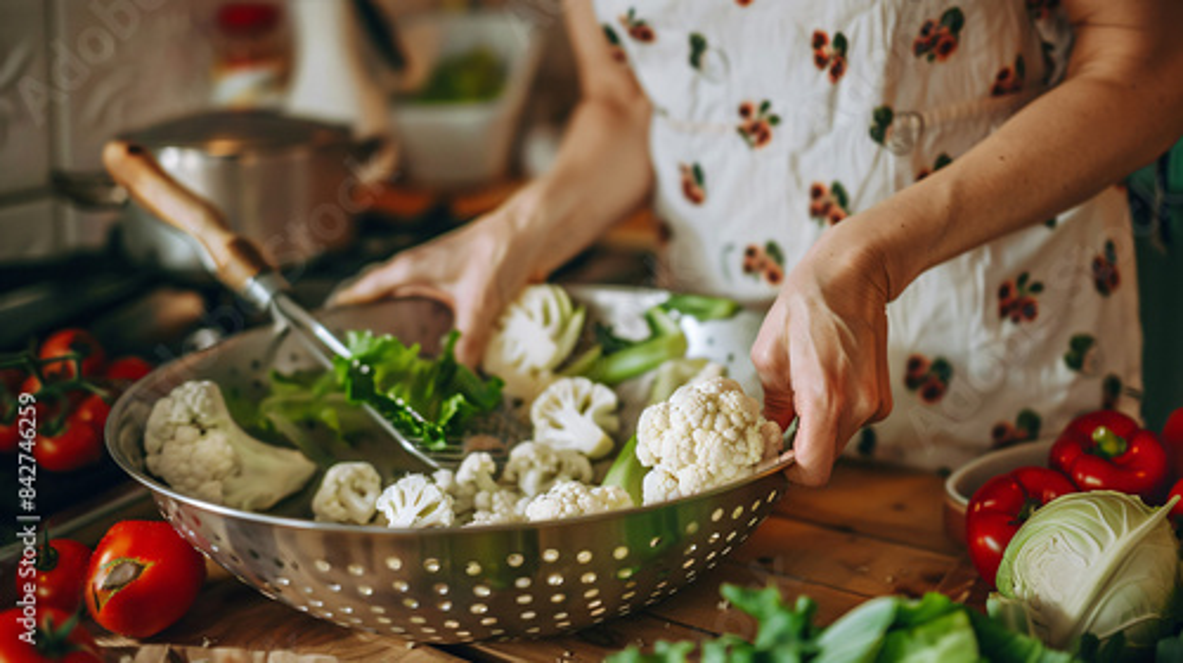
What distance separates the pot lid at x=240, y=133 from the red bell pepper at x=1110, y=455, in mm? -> 773 millimetres.
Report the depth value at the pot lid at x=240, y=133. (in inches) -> 55 inches.
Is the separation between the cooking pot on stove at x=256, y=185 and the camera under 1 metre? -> No.
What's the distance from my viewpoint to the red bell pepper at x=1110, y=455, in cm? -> 101 centimetres.
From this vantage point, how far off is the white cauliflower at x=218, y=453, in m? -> 0.99 metres.
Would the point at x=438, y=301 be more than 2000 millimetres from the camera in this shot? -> No.
